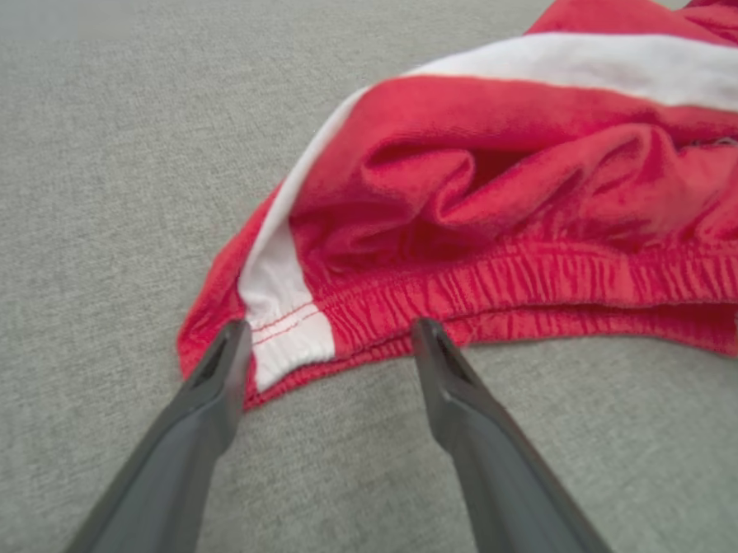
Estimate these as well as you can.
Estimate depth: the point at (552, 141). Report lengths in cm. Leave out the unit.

11.0

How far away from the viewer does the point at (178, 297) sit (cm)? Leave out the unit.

11.6

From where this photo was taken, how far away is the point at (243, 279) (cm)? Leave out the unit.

10.9

